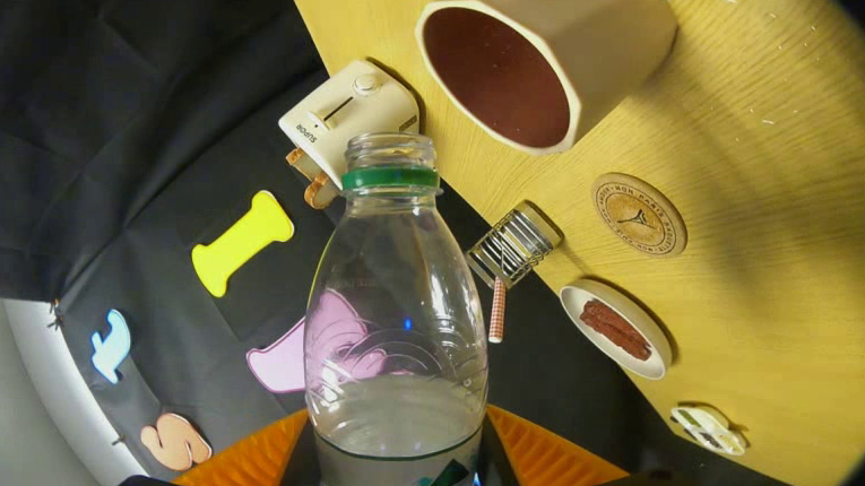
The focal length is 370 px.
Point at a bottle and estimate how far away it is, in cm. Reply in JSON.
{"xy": [396, 358], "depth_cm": 9.8}
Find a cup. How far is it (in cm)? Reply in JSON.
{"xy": [546, 48], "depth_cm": 7.9}
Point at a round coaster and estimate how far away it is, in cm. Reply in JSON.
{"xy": [639, 215], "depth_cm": 26.4}
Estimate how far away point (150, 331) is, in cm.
84.7
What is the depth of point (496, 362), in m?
0.661
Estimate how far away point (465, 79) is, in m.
0.141
